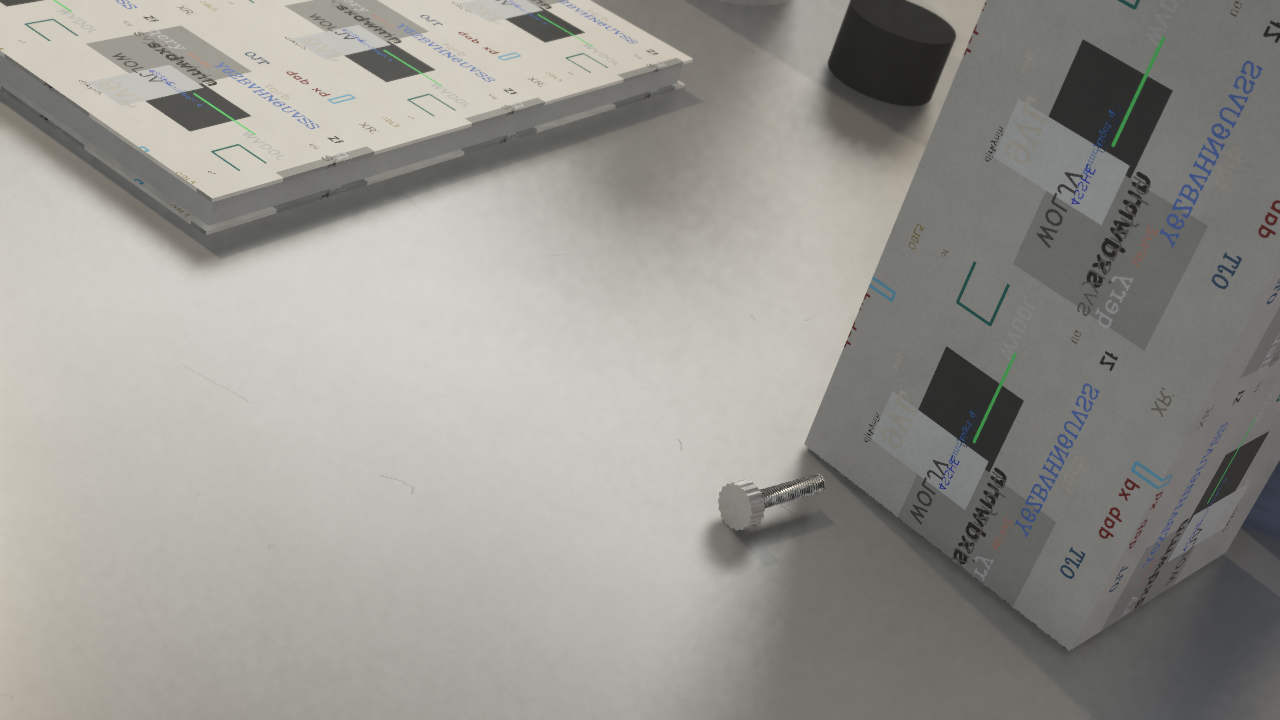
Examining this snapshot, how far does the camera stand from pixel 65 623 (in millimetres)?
292

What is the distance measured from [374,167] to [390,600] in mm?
151

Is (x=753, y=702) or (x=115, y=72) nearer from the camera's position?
(x=753, y=702)

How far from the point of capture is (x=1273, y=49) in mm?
308

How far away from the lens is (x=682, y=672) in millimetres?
324

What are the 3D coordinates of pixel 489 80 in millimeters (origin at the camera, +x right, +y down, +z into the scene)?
(-40, -74, 485)

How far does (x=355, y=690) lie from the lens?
29.8 centimetres

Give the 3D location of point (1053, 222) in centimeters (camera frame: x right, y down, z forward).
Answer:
(7.7, -2.6, 34.3)

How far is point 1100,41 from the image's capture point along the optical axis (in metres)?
0.329

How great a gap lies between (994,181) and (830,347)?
0.311ft

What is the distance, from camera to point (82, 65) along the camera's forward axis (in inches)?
16.84

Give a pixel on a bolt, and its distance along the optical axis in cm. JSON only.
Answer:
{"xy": [753, 501], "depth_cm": 36.0}

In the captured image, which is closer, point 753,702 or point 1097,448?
point 753,702

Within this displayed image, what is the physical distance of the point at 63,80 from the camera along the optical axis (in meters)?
0.419

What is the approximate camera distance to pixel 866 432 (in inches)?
15.13

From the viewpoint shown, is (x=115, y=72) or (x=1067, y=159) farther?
(x=115, y=72)

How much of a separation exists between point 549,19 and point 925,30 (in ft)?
0.408
